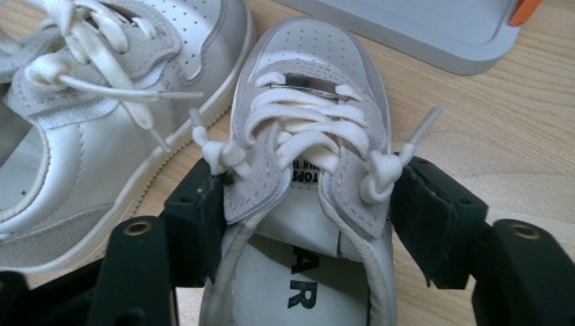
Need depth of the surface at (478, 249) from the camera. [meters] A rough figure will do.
Around 0.07 meters.
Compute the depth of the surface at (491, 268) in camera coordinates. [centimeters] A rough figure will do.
Around 6 centimeters.
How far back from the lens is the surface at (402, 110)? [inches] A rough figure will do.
Around 6 inches.
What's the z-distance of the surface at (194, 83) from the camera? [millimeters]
Around 127 millimeters.
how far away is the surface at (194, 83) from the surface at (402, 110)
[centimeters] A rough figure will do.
Around 10 centimeters.
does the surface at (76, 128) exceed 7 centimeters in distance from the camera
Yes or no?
Yes.
